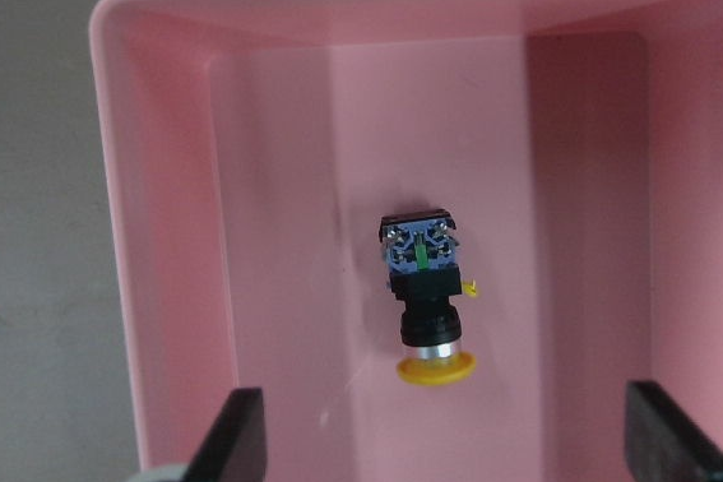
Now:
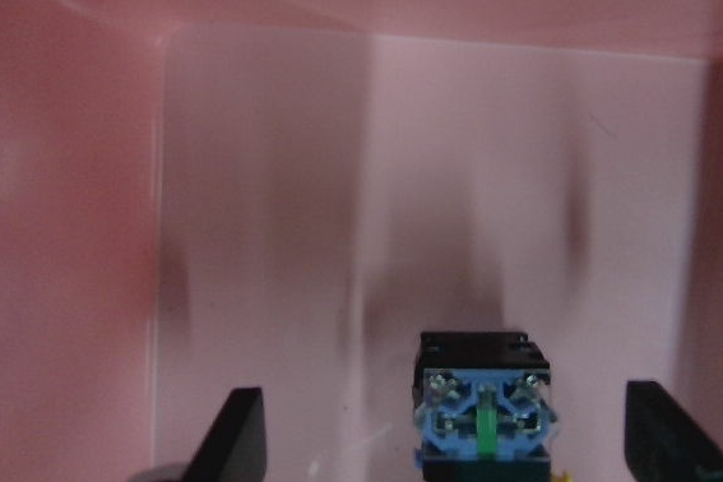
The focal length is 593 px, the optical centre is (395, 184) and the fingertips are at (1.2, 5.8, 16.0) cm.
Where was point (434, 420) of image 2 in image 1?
[392, 254]
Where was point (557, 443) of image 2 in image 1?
[461, 257]
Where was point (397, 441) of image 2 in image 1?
[377, 285]
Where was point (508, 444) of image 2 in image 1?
[434, 261]
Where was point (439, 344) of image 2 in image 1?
[391, 218]
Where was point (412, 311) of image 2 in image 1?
[374, 208]
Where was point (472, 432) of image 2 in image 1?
[414, 258]
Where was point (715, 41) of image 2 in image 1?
[526, 24]
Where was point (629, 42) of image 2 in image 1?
[474, 32]
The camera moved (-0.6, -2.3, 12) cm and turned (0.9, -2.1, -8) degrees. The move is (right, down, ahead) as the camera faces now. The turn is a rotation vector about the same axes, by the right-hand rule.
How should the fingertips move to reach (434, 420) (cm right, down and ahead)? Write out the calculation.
In image 1: (392, 254)
Lens distortion: small
With the camera's turn undone = (392, 254) rotated by (-0.9, 2.1, 8) degrees = (403, 264)
Shift in y = 264 - 420 = -156 px
Pixels from centre = 264 - 184 = 80 px
Depth = (focal length · move down - pixels from centre · move ahead) / shift = (593 · (-2.3) - 80 · 12) / (-156) = (-1363.9 - 960) / (-156) = -2323.9 / (-156) = 14.9 cm
Right of the camera = (x - centre x) · depth / focal length = (434 - 395) · 14.9 / 593 = 1.0 cm
Down from the camera = (y - centre y) · depth / focal length = (420 - 184) · 14.9 / 593 = 5.9 cm
Offset = (right, down, depth) - fingertips = (1.0, 5.9, 14.9) - (1.2, 5.8, 16.0) = (-0.2, 0.1, -1.1) cm
Is that point where the fingertips would close? yes
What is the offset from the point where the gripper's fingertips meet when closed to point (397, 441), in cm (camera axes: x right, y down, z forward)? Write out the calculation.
In image 1: (377, 285)
Lens distortion: small
With the camera's turn undone = (377, 285) rotated by (-0.9, 2.1, 8) degrees = (384, 293)
Shift in y = 293 - 441 = -148 px
Pixels from centre = 293 - 184 = 109 px
Depth = (focal length · move down - pixels from centre · move ahead) / shift = (593 · (-2.3) - 109 · 12) / (-148) = (-1363.9 - 1308) / (-148) = -2671.9 / (-148) = 18.1 cm
Right of the camera = (x - centre x) · depth / focal length = (397 - 395) · 18.1 / 593 = 0.1 cm
Down from the camera = (y - centre y) · depth / focal length = (441 - 184) · 18.1 / 593 = 7.8 cm
Offset = (right, down, depth) - fingertips = (0.1, 7.8, 18.1) - (1.2, 5.8, 16.0) = (-1.1, 2.0, 2.1) cm
Is that point where the fingertips would close? no
